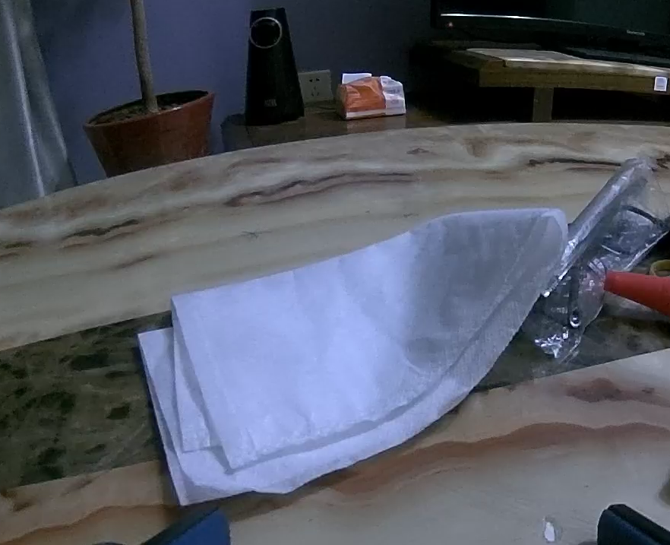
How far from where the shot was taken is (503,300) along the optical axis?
186mm

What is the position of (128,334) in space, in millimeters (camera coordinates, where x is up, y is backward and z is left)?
(-26, -256, 99)

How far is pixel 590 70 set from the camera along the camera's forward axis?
1.049m

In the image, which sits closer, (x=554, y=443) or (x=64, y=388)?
(x=554, y=443)

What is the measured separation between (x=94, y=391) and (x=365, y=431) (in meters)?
0.120

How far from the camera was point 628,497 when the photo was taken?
0.145 meters

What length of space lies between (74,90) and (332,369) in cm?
132.6

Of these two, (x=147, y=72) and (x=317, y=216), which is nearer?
(x=317, y=216)

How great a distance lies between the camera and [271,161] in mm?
478

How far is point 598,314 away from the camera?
0.754ft

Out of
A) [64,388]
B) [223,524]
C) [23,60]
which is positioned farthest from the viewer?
[23,60]

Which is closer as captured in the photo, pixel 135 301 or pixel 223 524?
pixel 223 524

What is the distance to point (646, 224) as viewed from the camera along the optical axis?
0.905 feet

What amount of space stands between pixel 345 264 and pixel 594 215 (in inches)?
4.72

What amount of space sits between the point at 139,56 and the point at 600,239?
3.104 feet

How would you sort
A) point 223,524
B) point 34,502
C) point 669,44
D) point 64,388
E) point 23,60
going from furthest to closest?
point 669,44
point 23,60
point 64,388
point 34,502
point 223,524

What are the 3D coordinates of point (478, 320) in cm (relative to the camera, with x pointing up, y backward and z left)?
(-1.6, -19.1, -5.0)

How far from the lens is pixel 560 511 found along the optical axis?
145 millimetres

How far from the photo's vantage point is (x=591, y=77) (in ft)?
3.456

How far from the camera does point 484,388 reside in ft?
0.652

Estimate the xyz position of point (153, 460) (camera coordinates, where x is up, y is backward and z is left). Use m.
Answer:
(-0.062, -0.182, 0.064)

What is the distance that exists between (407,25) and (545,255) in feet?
4.368

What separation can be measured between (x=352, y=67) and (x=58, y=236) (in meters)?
1.125
